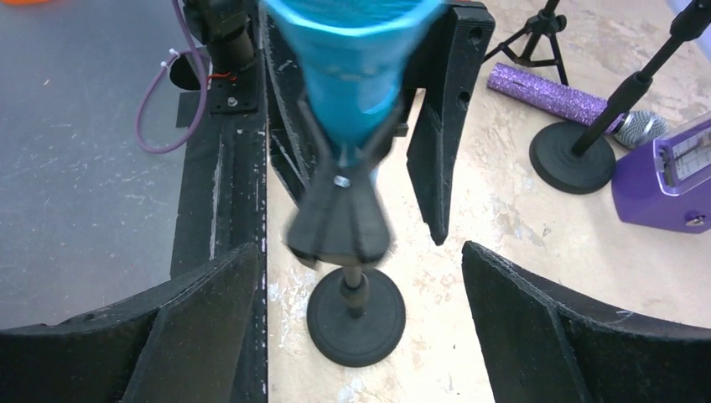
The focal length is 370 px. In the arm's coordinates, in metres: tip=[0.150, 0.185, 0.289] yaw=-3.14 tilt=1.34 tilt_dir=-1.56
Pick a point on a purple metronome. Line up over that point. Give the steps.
Purple metronome: pixel (662, 172)
Where the gripper would land: (357, 270)
Error right in the picture ≈ 0.341 m
Error up in the picture ≈ 0.187 m
Picture right, in the arm's axes = (cos(yaw), sin(yaw)) = (cos(-3.14), sin(-3.14)) = (-1.000, -0.002)
Picture up, in the arm's axes = (-sin(yaw), cos(yaw)) = (0.002, -1.000)
Move = error right × picture right + error up × picture up = 0.341 × (-1.000, -0.002) + 0.187 × (0.002, -1.000) = (-0.341, -0.188) m
New position = tip + move = (0.150, 0.185) + (-0.341, -0.188) = (-0.191, -0.003) m
Distance to move = √((-0.341)² + (-0.188)²) = 0.389 m
Lined up before moving (within 0.02 m)? 0.389 ≥ 0.02, so no
